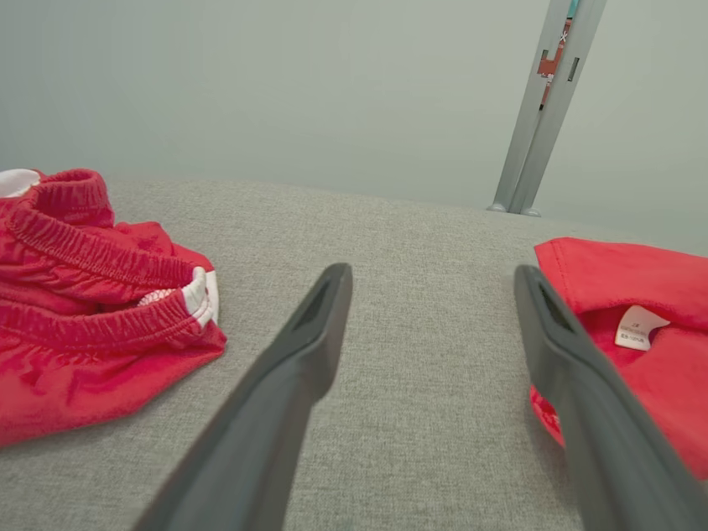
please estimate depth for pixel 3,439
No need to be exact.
The depth of pixel 3,439 is 18 cm.
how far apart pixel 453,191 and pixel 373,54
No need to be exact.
The actual distance between pixel 453,191 and pixel 373,54 is close to 26 cm.
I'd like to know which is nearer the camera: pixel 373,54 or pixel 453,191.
In the comparison between pixel 373,54 and pixel 453,191, the closer to the camera is pixel 373,54.
